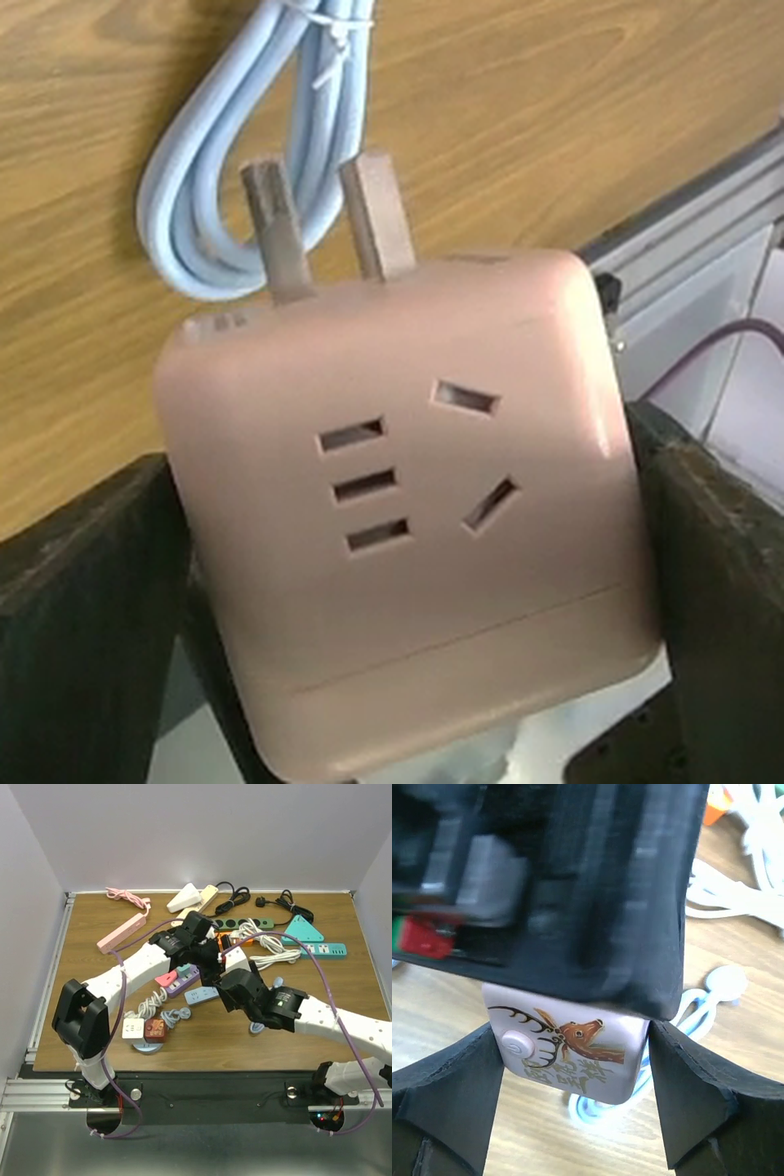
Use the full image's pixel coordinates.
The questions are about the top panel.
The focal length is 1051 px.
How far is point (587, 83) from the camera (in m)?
0.47
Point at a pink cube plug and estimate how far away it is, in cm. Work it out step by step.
Pixel: (400, 509)
Endpoints: (185, 505), (615, 384)
Apparent size = sqrt((615 - 185)**2 + (505 - 384)**2) = 447 px
Physical size ~ 5.5 cm
Depth = focal length * physical size / apparent size = 1051 * 5.5 / 447 = 12.9 cm
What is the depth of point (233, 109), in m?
0.30
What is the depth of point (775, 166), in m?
0.68
